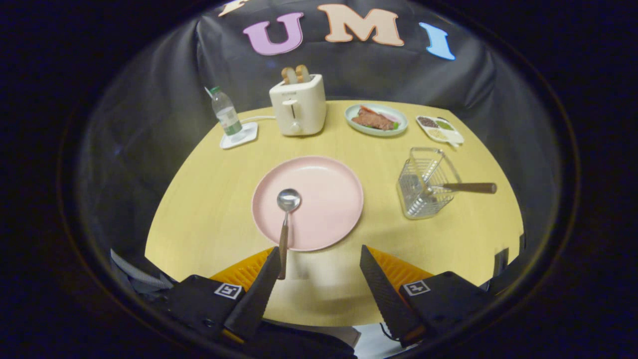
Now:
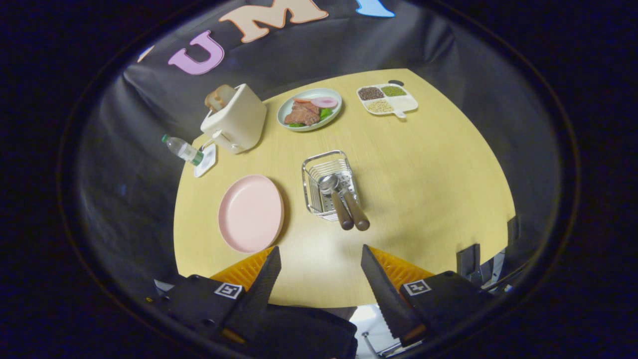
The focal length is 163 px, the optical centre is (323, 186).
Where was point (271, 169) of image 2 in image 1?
[335, 159]
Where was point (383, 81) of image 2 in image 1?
[433, 115]
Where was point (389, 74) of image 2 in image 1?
[436, 111]
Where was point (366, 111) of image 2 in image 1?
[426, 135]
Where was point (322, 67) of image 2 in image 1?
[381, 89]
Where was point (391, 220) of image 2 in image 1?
[456, 224]
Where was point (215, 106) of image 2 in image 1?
[291, 80]
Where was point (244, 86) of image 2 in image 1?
[320, 76]
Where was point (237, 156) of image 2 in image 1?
[287, 138]
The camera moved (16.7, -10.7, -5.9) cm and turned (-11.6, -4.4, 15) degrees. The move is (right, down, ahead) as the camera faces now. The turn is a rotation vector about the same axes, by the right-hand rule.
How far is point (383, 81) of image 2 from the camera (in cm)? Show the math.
Match in image 1: (433, 115)
Lens distortion: too large to triangulate
Depth ≈ 45.8 cm
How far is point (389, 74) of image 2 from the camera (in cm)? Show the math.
Match in image 1: (436, 111)
Lens distortion: too large to triangulate
Depth ≈ 47.1 cm
